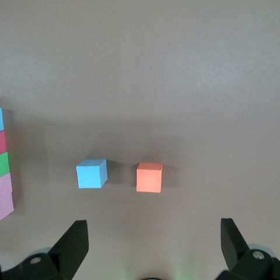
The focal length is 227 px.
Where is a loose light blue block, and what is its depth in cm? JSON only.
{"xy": [91, 173], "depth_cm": 56.3}
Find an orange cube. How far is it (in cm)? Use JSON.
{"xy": [149, 177], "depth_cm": 56.7}
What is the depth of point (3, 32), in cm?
55.6
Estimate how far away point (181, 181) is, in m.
0.631
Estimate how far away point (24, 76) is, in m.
0.577
